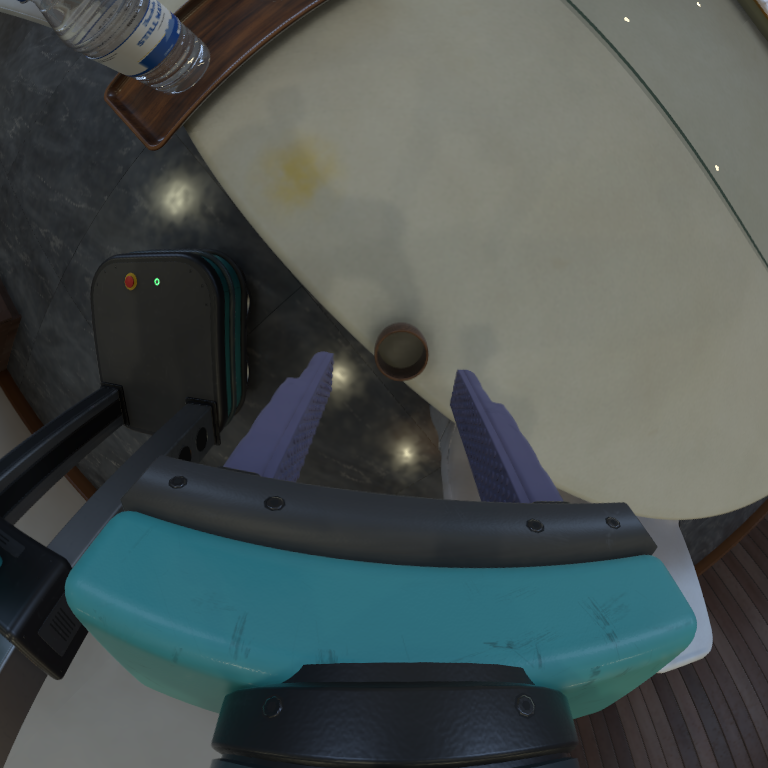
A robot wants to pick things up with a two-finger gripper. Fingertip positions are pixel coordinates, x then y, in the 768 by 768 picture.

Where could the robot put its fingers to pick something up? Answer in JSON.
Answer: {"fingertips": [[363, 351], [438, 344]]}

